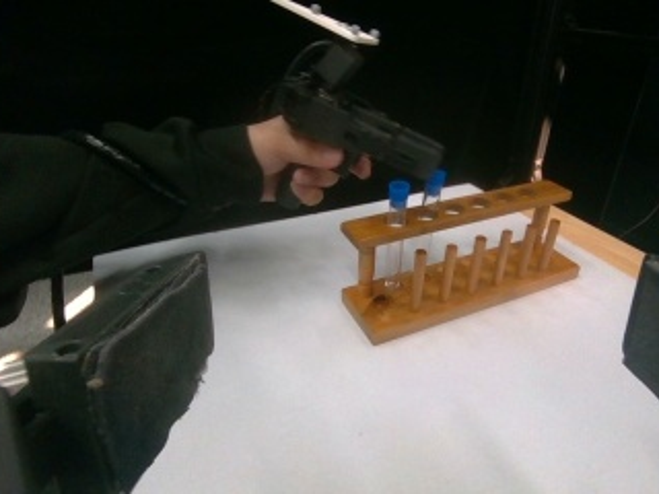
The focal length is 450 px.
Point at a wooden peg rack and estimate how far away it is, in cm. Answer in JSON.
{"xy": [447, 291], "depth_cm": 39.5}
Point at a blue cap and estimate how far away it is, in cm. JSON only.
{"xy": [398, 188], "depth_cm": 35.5}
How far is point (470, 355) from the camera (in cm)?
36.6
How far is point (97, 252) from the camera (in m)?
0.365
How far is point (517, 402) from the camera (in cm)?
32.5
